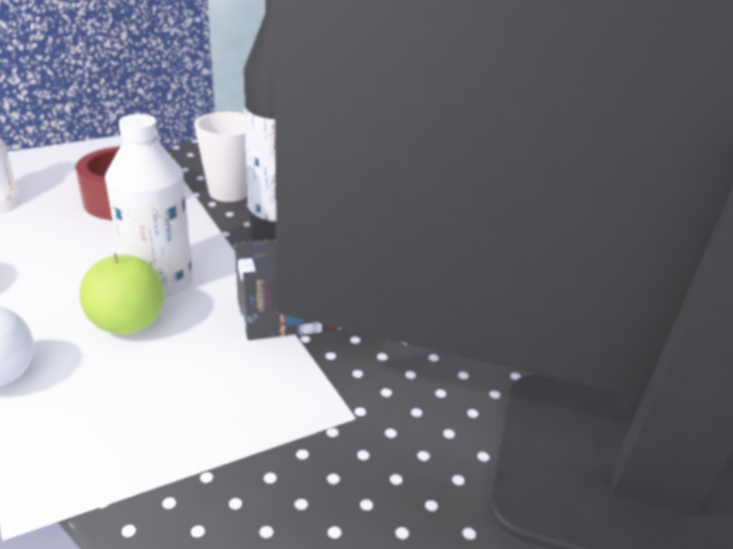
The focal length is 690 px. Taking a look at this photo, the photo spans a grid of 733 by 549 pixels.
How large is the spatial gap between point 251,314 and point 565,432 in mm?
280

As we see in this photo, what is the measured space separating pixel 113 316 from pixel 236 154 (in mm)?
290

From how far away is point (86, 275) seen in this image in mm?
592

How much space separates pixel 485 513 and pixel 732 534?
16.5 cm

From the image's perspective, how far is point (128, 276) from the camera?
1.921 feet

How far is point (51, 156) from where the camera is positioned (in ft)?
2.996

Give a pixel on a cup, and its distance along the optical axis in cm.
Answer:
(224, 154), 80.0 cm

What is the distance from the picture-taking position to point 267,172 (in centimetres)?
70.0

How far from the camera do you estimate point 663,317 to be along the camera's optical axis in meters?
0.441

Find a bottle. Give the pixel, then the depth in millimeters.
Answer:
(150,204), 613 millimeters

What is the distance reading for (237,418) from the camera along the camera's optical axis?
0.542m

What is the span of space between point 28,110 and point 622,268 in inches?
38.76

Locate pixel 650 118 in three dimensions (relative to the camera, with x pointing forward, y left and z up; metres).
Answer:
(0.383, -0.151, 0.082)

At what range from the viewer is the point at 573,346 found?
1.544ft

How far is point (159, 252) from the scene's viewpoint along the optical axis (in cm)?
64.2

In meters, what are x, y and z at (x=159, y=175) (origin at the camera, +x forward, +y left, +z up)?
(0.611, 0.183, 0.088)
